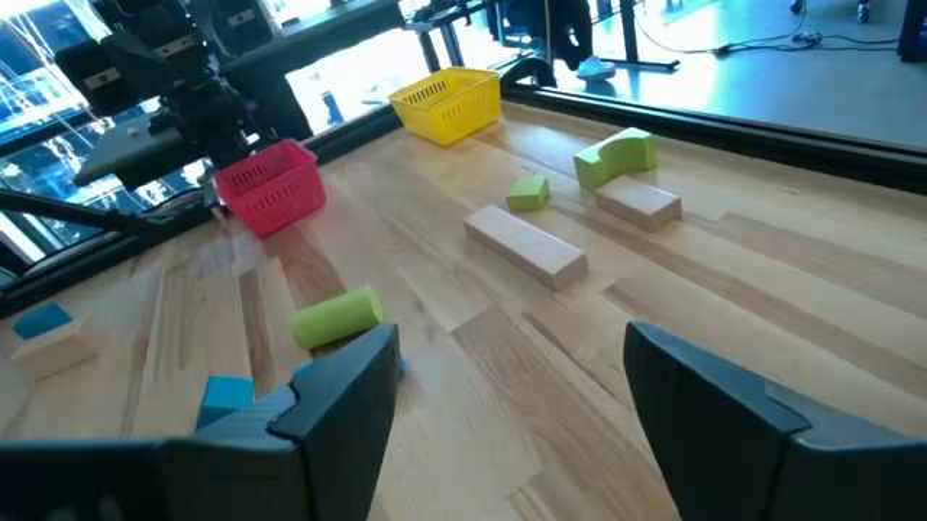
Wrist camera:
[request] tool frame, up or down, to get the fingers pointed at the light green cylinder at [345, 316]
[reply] Down
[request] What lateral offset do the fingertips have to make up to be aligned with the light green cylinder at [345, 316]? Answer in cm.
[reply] Left: 10.0 cm
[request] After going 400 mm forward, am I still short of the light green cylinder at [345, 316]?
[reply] No
